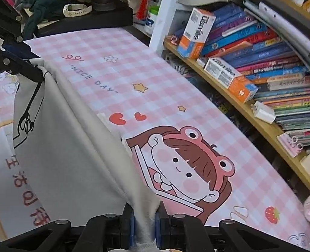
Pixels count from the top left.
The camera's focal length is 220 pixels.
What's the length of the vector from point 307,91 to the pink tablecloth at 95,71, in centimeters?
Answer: About 50.8cm.
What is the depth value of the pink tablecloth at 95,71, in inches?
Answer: 20.5in.
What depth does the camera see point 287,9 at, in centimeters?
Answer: It's 40.0cm away.
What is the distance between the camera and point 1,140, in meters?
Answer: It's about 0.319m away.
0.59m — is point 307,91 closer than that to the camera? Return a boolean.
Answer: True
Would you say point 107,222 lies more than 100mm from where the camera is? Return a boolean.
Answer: False
